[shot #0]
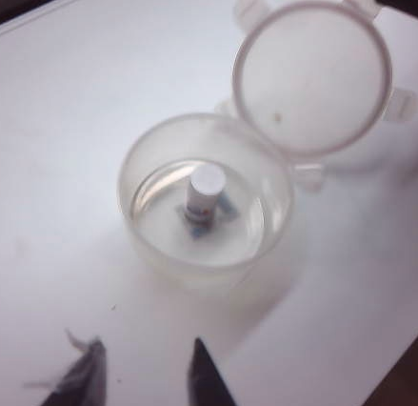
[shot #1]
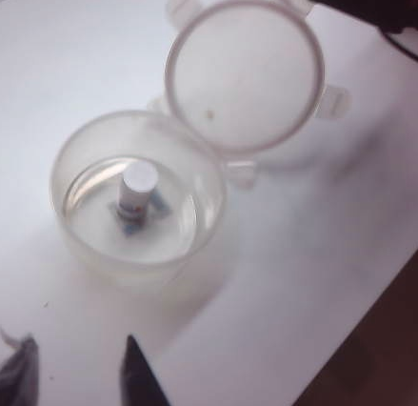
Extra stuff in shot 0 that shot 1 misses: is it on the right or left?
Left.
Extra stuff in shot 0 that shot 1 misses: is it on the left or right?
Left.
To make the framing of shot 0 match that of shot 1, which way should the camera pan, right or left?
Right.
